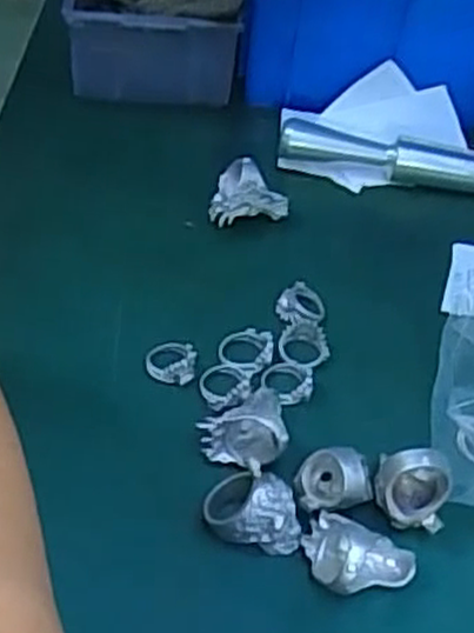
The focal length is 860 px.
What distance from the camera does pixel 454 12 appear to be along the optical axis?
0.468 meters

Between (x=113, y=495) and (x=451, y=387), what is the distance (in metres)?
0.142

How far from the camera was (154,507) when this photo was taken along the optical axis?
1.031 ft

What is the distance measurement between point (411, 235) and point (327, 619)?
23.0cm

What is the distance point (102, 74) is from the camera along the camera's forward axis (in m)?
0.498

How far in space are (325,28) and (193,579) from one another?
309mm

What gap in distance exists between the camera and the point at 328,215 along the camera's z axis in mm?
469

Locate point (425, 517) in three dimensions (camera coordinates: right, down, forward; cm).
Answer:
(7.0, 7.5, 31.6)

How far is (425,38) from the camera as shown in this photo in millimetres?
477

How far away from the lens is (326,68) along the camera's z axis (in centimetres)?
49.3

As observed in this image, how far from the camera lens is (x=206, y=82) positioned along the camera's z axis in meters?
0.500

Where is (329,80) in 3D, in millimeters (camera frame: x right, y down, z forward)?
(50, -127, 492)

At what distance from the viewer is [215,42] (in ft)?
1.574

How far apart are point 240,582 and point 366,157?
25.1cm

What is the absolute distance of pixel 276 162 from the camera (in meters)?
0.474

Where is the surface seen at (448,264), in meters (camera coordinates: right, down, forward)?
(0.104, -0.024, 0.434)
